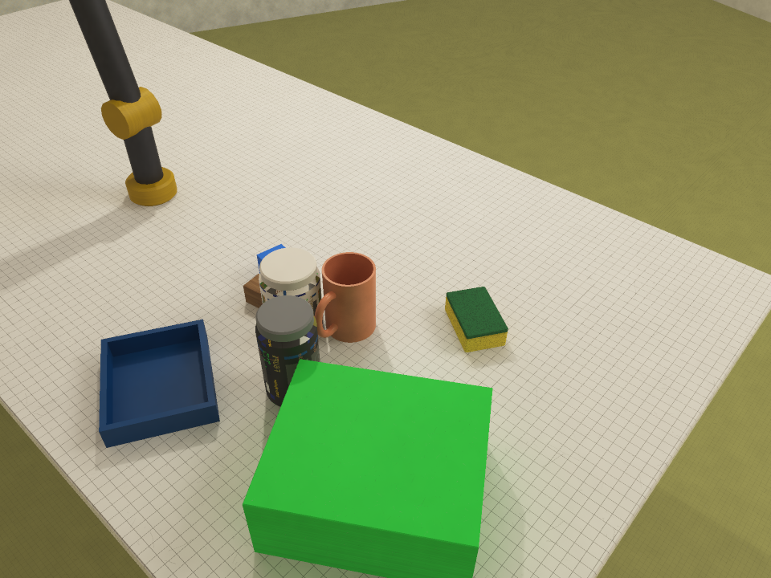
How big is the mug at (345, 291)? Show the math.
Physical size ≈ 11.7 cm
Endpoints: (345, 252), (345, 341)
Apparent size = 341 − 252 = 89 px
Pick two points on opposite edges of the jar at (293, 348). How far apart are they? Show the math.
Physical size ≈ 6.6 cm
Endpoints: (259, 354), (318, 344)
Apparent size = √((318 − 259)² + (354 − 344)²) = 60 px
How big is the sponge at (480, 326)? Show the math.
Physical size ≈ 9.1 cm
Endpoints: (462, 289), (490, 348)
Apparent size = √((490 − 462)² + (348 − 289)²) = 65 px
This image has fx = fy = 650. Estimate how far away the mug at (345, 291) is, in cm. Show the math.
Depth = focal length × physical size ÷ apparent size = 650 × 11.7 ÷ 89 = 85.4 cm
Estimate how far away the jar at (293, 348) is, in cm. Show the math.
Depth = focal length × physical size ÷ apparent size = 650 × 6.6 ÷ 60 = 71.5 cm
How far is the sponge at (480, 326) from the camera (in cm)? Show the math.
Depth = focal length × physical size ÷ apparent size = 650 × 9.1 ÷ 65 = 91.0 cm
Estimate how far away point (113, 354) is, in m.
0.829
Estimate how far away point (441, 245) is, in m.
1.017
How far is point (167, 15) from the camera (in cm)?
329.0
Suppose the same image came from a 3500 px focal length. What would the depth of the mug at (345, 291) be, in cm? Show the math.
Depth = focal length × physical size ÷ apparent size = 3500 × 11.7 ÷ 89 = 460.1 cm
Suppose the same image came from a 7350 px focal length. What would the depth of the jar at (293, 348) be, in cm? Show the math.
Depth = focal length × physical size ÷ apparent size = 7350 × 6.6 ÷ 60 = 808.5 cm
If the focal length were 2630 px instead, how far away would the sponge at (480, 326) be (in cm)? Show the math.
Depth = focal length × physical size ÷ apparent size = 2630 × 9.1 ÷ 65 = 368.2 cm
